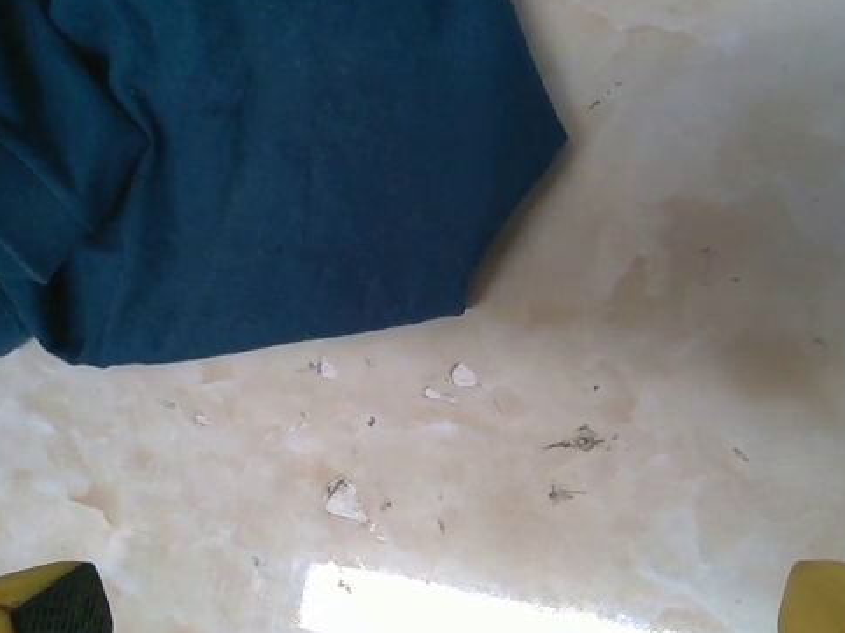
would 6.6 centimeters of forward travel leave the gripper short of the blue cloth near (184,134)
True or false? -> True.
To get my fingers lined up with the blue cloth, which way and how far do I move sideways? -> Left by 8.3 centimeters.
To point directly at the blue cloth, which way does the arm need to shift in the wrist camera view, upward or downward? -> Up.
